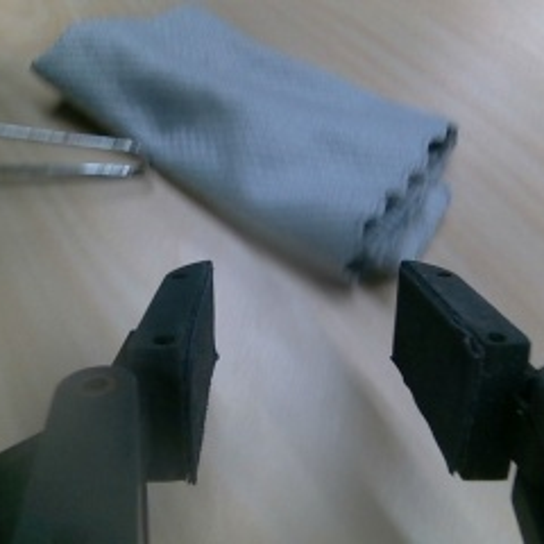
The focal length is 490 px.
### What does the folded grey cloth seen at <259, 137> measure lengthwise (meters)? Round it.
around 0.15 meters

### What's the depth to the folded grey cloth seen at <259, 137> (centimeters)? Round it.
17 centimeters from the camera.

